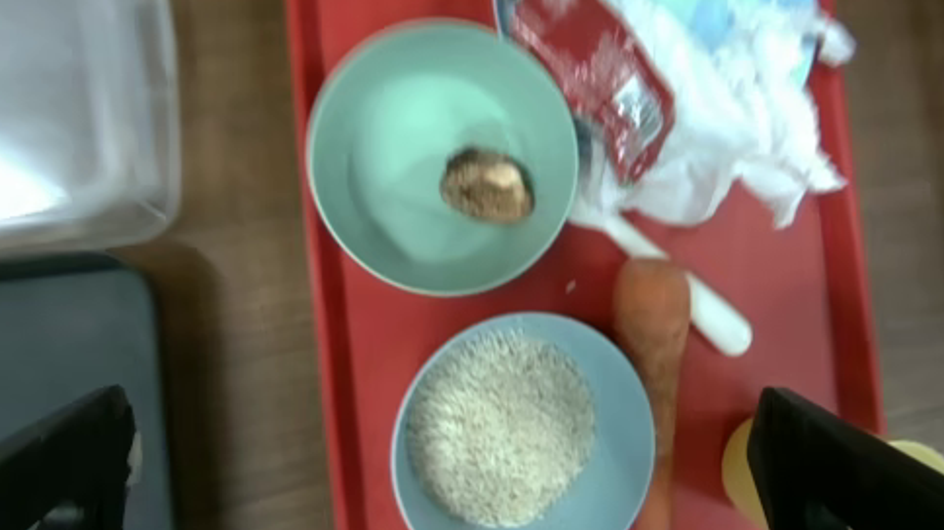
> How broad is the mint-green bowl seen at (435, 92), in cm? Tell me briefly.
It measures about 12.2 centimeters.
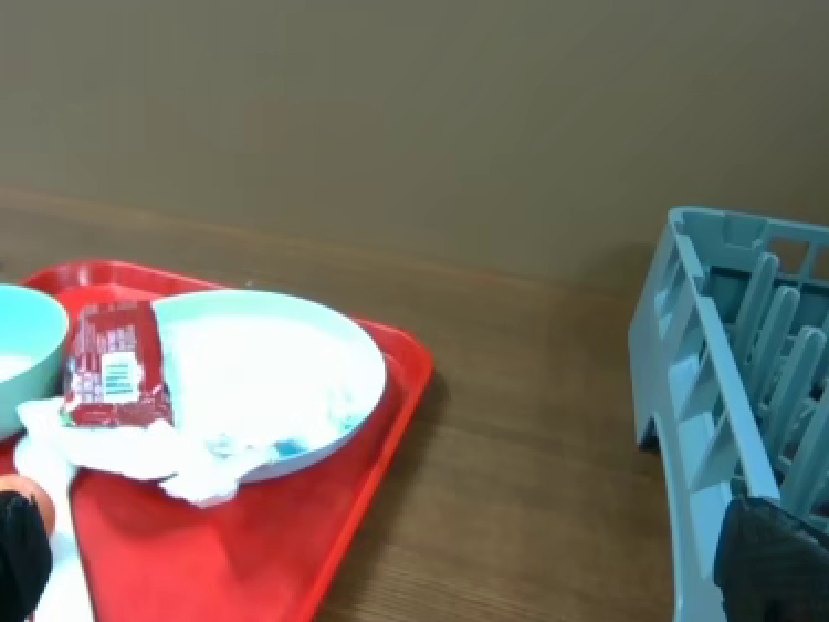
> How broad is the red wrapper seen at (116, 390), in cm? Tell me briefly.
It measures about 4.7 centimeters.
